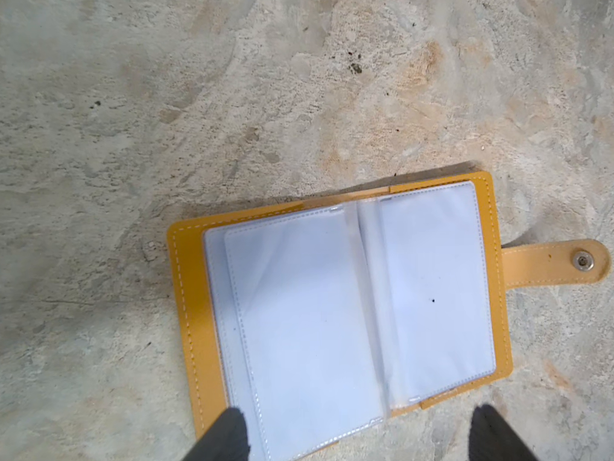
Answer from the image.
Prompt: What's the along-axis gap between the gripper tips and the card holder seen at (343,305)? (Unit: centimeters) No need to be exact. Just the number.
Response: 8

